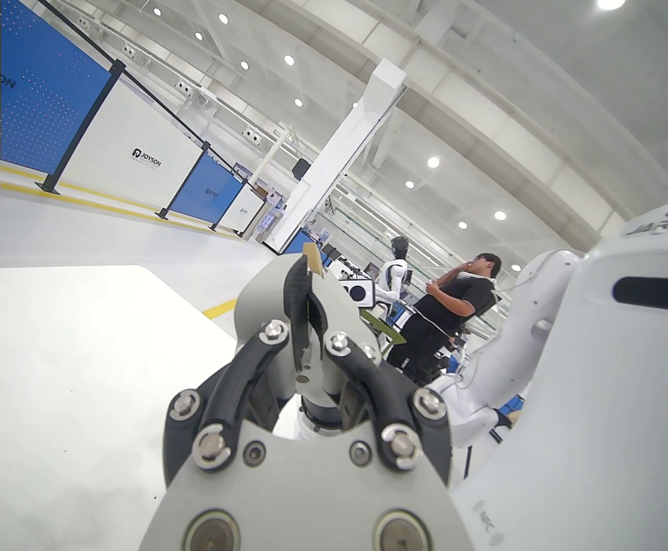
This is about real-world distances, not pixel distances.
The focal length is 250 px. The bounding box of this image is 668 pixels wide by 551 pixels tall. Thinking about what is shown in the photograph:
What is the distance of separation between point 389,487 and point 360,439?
1.4 centimetres

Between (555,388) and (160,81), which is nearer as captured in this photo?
(555,388)

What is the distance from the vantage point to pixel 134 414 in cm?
32.7

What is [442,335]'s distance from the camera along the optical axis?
72.41 inches

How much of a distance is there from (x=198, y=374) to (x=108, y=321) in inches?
7.13

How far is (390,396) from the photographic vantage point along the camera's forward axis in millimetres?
83

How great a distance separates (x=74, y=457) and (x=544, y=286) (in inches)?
28.68

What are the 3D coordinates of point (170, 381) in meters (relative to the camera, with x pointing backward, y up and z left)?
(-0.410, -0.174, 0.244)

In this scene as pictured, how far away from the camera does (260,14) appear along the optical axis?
5.609 m

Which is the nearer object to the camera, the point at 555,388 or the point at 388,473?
the point at 388,473

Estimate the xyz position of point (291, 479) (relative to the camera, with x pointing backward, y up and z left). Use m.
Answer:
(-0.064, -0.053, 0.006)

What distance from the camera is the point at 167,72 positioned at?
6.547 m

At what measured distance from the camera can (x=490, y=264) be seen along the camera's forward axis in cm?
184.5

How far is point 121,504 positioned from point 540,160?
7.746m

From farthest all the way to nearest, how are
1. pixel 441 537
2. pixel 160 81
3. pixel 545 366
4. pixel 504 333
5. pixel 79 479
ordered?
pixel 160 81, pixel 504 333, pixel 545 366, pixel 79 479, pixel 441 537

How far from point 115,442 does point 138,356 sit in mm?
153

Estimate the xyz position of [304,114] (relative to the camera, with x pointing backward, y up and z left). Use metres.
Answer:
(-7.241, 4.860, 0.334)

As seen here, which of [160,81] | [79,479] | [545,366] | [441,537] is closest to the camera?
[441,537]

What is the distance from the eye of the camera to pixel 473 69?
16.528 feet

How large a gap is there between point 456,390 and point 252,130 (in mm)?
8105

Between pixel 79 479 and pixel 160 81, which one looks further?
pixel 160 81

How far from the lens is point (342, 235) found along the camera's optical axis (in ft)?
25.415

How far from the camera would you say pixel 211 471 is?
65mm
